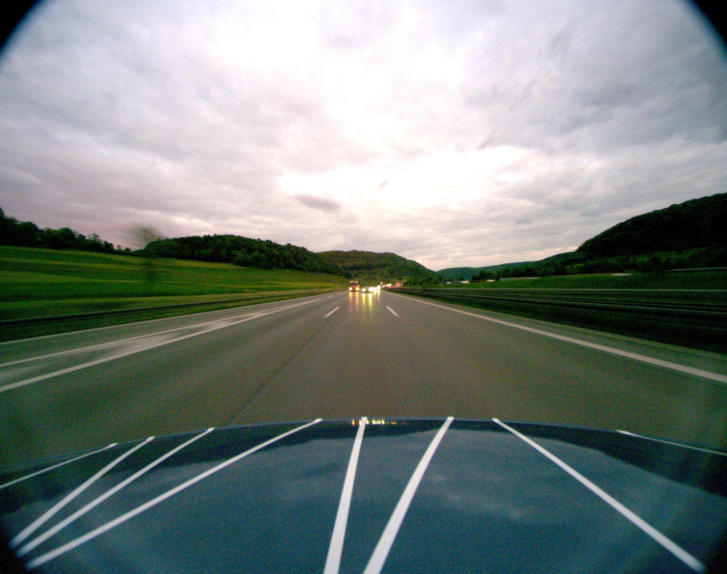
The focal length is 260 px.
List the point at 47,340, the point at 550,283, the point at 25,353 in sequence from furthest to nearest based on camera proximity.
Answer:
the point at 550,283 > the point at 47,340 > the point at 25,353

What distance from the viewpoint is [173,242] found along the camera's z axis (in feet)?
121

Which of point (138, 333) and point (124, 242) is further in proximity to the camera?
point (124, 242)

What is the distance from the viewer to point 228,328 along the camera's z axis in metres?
10.8

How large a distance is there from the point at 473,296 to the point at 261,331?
14579 millimetres

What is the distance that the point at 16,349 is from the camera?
8.34m

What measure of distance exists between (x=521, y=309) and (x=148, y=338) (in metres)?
15.7

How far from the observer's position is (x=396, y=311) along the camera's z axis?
16.4 metres

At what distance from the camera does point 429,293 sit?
2757 centimetres

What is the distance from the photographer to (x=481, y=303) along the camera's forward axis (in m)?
17.3

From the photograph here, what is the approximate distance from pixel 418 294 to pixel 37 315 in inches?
1247

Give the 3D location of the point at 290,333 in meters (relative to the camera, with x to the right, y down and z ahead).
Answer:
(-2.77, 1.60, 9.49)

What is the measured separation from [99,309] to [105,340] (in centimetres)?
1030

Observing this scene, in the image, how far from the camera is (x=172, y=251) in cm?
3564

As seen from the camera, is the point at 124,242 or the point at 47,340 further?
the point at 124,242

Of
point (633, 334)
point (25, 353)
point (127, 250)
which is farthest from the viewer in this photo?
point (127, 250)

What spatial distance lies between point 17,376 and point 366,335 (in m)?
8.10

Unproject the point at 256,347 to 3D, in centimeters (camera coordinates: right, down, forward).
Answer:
(-307, 162, 722)

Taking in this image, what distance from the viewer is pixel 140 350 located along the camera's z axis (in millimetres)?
7344

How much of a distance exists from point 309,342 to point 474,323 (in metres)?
7.08

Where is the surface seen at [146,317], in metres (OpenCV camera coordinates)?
(-15.10, 1.90, 17.65)

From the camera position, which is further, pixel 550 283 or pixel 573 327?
pixel 550 283

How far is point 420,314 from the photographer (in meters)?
14.1
